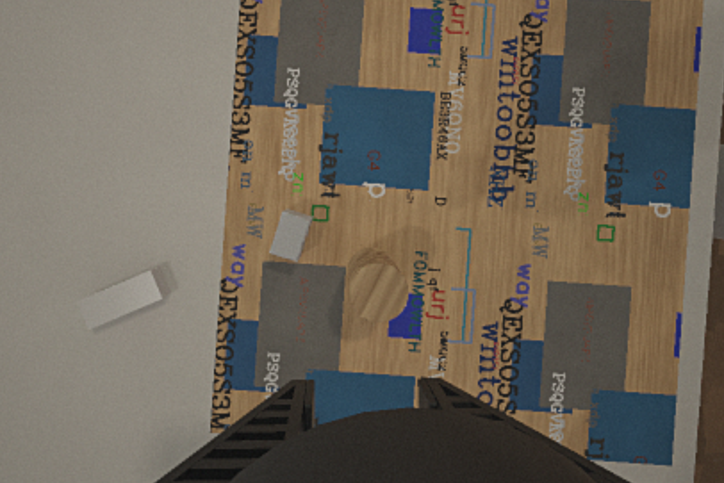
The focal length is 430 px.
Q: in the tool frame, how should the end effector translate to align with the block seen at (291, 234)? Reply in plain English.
37 millimetres left and 33 millimetres up.
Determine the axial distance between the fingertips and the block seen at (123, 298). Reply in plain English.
184 millimetres from the fingertips.
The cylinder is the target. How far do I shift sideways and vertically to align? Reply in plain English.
17 millimetres right and 5 millimetres up should do it.
